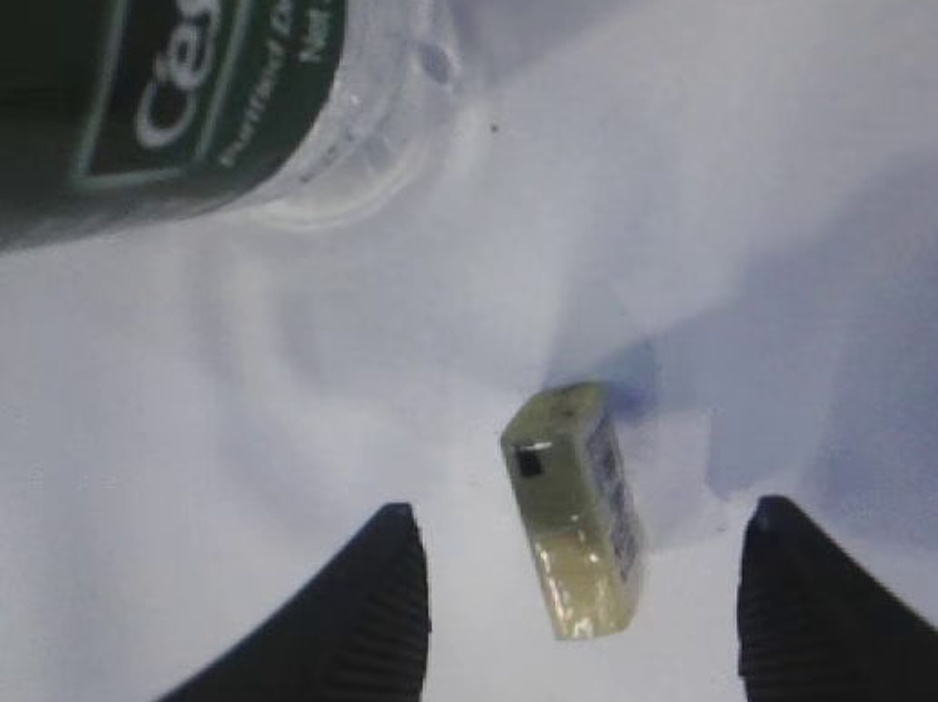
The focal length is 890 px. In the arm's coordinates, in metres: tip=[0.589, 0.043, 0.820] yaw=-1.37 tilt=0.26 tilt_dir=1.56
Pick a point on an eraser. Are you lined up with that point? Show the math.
Eraser: at (576, 512)
Going straight down, the gripper lands at: (584, 505)
Error right in the image ≈ -0.001 m
Error up in the image ≈ -0.001 m
Image right, in the arm's axes = (cos(yaw), sin(yaw)) = (cos(-1.37), sin(-1.37)) = (0.199, -0.980)
Image up, in the arm's axes = (-sin(yaw), cos(yaw)) = (0.980, 0.199)
Move = error right · image right + error up · image up = -0.001 · (0.199, -0.980) + (-0.001) · (0.980, 0.199) = (-0.001, 0.001) m
New position = tip + move = (0.589, 0.043) + (-0.001, 0.001) = (0.588, 0.044) m
Distance to move = √((-0.001)² + 0.001²) = 0.001 m
Lined up (within 0.02 m)? 0.001 < 0.02, so yes
